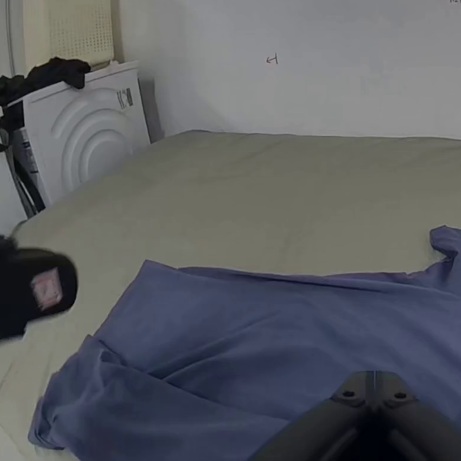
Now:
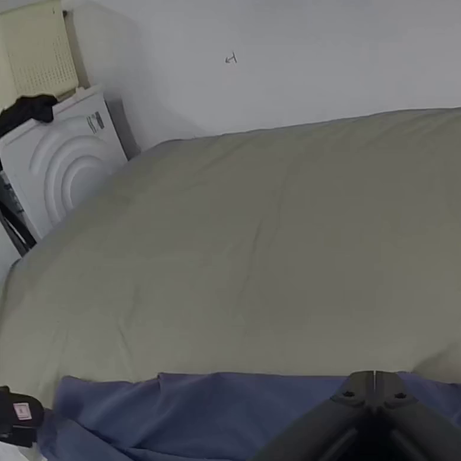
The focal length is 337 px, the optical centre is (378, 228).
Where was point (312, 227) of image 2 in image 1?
[346, 240]
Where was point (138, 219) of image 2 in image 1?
[159, 202]
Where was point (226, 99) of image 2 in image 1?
[261, 98]
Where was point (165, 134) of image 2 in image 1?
[192, 124]
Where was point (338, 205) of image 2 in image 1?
[374, 222]
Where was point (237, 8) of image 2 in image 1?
[287, 10]
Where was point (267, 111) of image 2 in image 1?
[301, 117]
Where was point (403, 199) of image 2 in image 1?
[440, 225]
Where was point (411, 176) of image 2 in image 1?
[447, 204]
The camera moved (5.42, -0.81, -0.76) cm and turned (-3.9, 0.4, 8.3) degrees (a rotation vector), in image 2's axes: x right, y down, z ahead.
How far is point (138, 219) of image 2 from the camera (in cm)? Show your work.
Same point in image 1: (159, 202)
Lens distortion: too large to triangulate
Estimated depth ≈ 65.2 cm
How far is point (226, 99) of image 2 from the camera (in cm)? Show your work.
Same point in image 1: (261, 98)
Lens distortion: too large to triangulate
Estimated depth ≈ 114.1 cm
